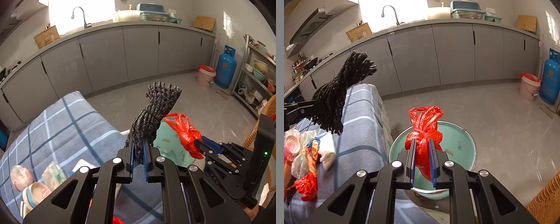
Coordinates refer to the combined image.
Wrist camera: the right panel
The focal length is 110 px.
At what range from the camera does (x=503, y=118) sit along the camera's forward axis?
0.777 m

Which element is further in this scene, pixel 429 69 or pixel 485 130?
pixel 429 69

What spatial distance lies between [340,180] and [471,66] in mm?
1296

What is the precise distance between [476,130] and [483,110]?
257mm

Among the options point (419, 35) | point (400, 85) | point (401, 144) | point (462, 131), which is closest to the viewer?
point (462, 131)

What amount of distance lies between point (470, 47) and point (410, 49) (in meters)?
0.592

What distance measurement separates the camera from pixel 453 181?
0.188ft

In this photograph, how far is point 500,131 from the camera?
69.4 cm

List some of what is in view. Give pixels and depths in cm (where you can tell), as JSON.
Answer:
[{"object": "tablecloth", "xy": [361, 133], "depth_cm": 21.1}, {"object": "blue gas cylinder", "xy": [551, 81]}, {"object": "round pale-green basin", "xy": [460, 140], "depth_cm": 32.3}]

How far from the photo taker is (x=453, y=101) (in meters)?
1.076

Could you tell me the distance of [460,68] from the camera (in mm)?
1088

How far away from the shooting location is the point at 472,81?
1186 mm

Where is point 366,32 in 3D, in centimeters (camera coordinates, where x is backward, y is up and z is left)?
(-111.5, 105.0, 73.3)

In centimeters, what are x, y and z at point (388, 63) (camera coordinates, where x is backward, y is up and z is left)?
(-103.2, 48.2, 33.0)

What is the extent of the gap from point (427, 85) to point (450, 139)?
0.931m

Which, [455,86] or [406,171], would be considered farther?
[455,86]

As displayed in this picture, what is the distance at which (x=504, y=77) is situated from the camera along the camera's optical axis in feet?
3.704

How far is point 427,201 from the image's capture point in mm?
435
